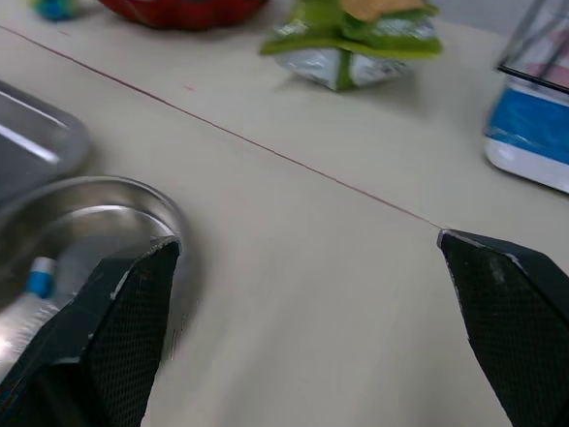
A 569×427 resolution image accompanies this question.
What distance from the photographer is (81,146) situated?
0.242m

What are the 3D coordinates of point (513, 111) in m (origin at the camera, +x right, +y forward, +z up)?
(0.173, 0.288, 0.077)

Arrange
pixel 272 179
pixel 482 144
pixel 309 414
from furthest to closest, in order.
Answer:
1. pixel 482 144
2. pixel 272 179
3. pixel 309 414

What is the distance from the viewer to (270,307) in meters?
0.193

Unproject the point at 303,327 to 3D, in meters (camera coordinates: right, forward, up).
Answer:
(0.009, 0.187, -0.057)

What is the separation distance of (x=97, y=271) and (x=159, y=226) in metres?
0.151

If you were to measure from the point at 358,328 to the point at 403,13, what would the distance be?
0.840 feet

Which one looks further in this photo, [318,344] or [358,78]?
[358,78]

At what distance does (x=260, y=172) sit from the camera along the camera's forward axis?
0.888 feet

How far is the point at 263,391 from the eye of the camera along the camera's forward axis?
164mm

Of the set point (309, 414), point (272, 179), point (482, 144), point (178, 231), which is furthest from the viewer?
point (482, 144)

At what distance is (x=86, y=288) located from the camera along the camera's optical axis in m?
0.065

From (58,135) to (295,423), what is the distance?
23.8 centimetres

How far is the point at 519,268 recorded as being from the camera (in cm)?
7.0

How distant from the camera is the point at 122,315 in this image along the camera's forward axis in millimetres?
64

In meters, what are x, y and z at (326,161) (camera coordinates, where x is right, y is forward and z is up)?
(0.031, 0.288, 0.039)

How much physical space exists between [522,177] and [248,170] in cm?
21.4

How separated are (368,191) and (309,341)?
4.92 inches

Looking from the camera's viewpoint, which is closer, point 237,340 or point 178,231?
point 237,340

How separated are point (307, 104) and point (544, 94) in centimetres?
18.7

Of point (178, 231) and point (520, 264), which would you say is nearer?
point (520, 264)

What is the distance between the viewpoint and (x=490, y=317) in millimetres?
78

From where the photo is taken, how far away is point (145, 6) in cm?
39.2
